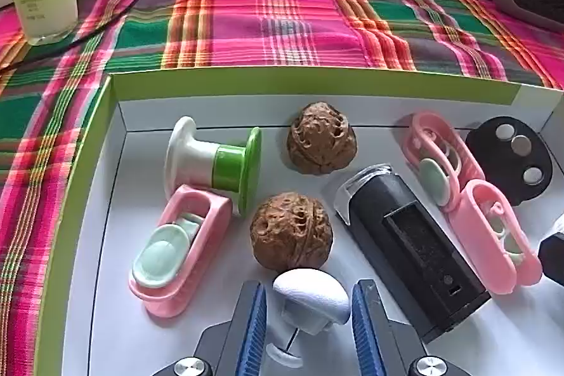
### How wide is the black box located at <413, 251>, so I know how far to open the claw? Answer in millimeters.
28mm

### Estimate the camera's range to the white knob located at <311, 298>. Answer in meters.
0.111m

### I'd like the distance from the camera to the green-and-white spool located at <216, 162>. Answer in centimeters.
13.8cm

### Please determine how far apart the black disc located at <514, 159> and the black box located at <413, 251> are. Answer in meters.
0.082m

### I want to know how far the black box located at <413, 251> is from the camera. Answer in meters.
0.129m

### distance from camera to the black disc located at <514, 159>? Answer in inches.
6.6in

